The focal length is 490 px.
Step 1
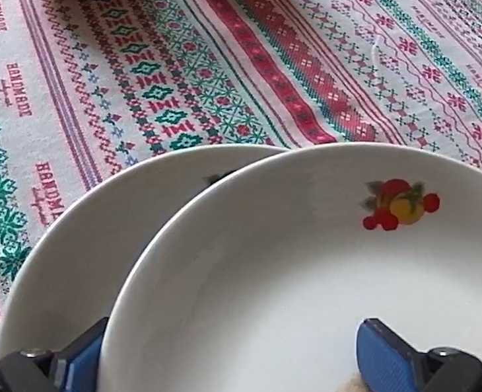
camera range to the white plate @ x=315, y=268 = 17 cm
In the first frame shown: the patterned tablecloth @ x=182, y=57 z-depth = 27 cm
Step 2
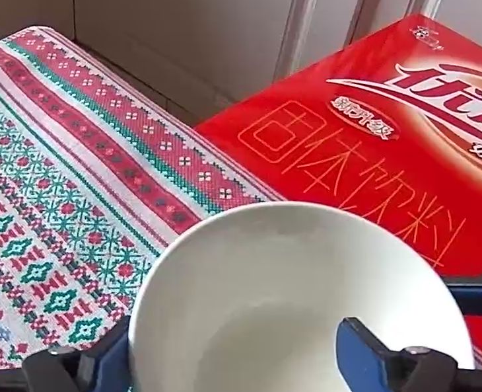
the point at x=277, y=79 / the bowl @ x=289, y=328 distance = 64 cm
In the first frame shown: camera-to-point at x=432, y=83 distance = 32 cm
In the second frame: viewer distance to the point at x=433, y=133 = 33 cm
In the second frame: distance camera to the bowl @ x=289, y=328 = 17 cm
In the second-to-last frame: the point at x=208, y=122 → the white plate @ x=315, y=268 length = 11 cm
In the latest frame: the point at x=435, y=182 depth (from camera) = 29 cm
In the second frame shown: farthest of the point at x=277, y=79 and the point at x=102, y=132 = the point at x=277, y=79
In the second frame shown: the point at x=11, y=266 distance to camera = 20 cm
